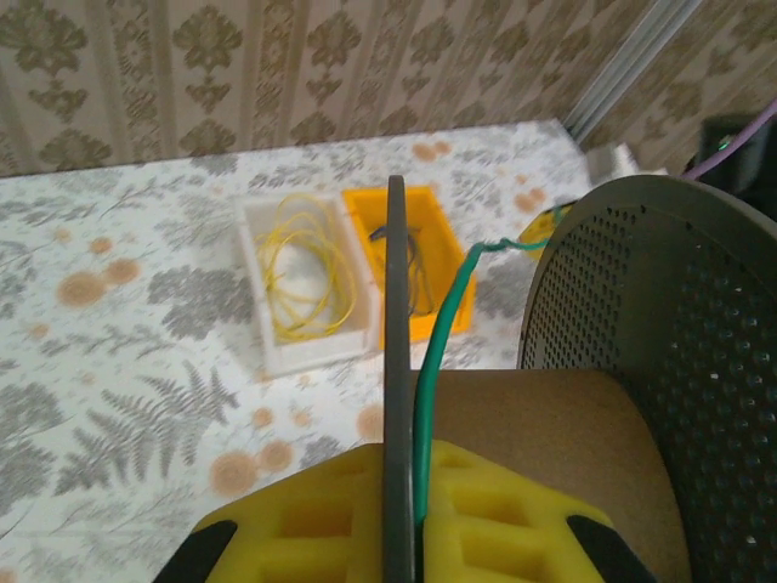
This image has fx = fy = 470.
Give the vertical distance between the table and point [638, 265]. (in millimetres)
398
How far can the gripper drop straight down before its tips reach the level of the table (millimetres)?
385
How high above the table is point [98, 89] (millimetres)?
104
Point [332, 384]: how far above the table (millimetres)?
0
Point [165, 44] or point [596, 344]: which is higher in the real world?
point [596, 344]
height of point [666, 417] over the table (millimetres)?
386
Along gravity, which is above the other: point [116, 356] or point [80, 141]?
point [80, 141]
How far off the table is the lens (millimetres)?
477
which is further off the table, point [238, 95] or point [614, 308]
point [614, 308]
